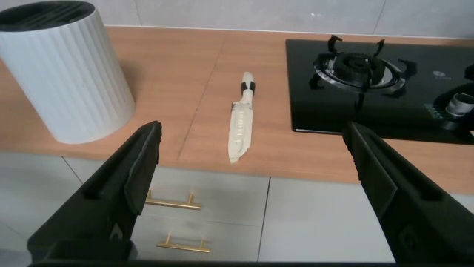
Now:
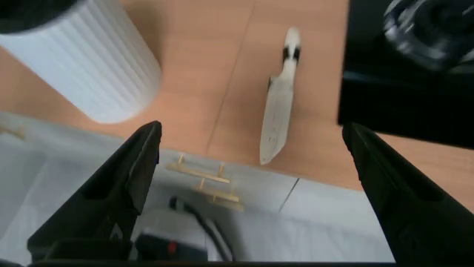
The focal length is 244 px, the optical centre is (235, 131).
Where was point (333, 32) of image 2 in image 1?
[278, 75]
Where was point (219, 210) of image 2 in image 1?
out of view
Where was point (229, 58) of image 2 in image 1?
[197, 94]
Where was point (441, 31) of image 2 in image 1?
[354, 71]
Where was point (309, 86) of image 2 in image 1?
[265, 107]
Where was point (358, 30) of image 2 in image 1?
[297, 73]
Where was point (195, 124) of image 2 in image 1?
[166, 139]
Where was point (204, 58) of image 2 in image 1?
[174, 95]
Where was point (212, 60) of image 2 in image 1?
[182, 95]
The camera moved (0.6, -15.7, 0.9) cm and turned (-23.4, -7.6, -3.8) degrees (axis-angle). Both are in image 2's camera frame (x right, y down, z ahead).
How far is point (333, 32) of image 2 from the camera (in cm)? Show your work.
Match in image 1: (278, 75)
Lens distortion: small
Corrected for the turn = (278, 75) rotated by (23.4, 7.6, 3.8) degrees = (334, -48)
Shift in y = -48 − 32 = -80 px
Pixels from centre = -48 − 131 = -179 px
Depth = (focal length × move down − pixels from centre × move ahead) / shift = (244 × (-15.7) − (-179) × 0.9) / (-80) = (-3830.8 − (-161.1)) / (-80) = -3669.7 / (-80) = 45.9 cm
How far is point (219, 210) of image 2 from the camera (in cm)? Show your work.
Match in image 1: out of view, so can't triangulate
Estimated depth ≈ 112.3 cm
